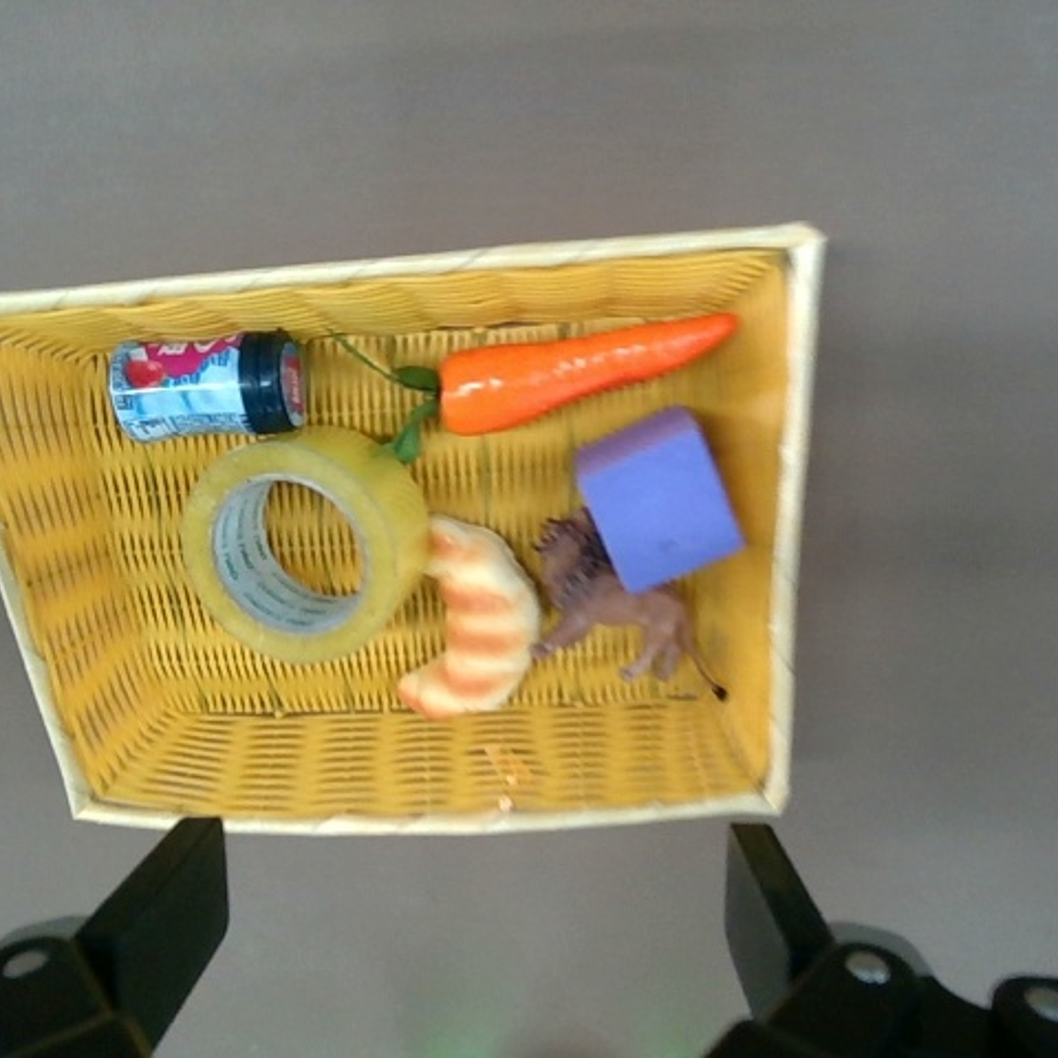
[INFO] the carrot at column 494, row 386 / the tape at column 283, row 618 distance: 0.158 m
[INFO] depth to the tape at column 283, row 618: 0.425 m
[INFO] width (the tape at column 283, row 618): 0.120 m
